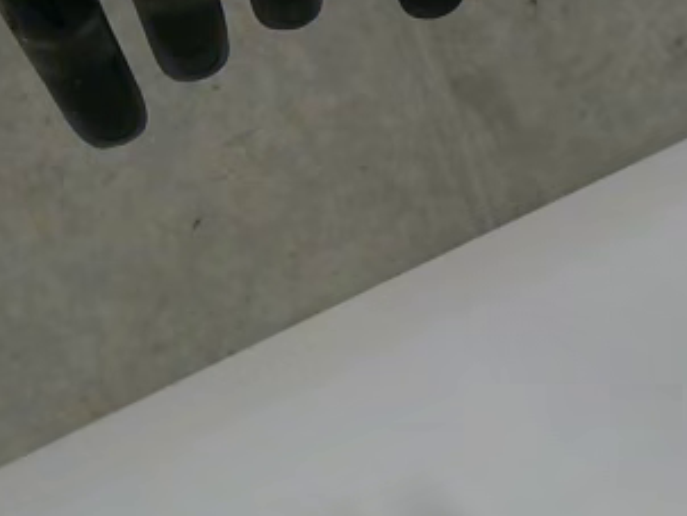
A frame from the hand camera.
- camera range to pixel <619, 128>: 74 centimeters
- closer one (pixel <526, 312>, pixel <133, 12>): Pixel <526, 312>
- pixel <78, 419>–pixel <592, 162> distance: 45 centimeters
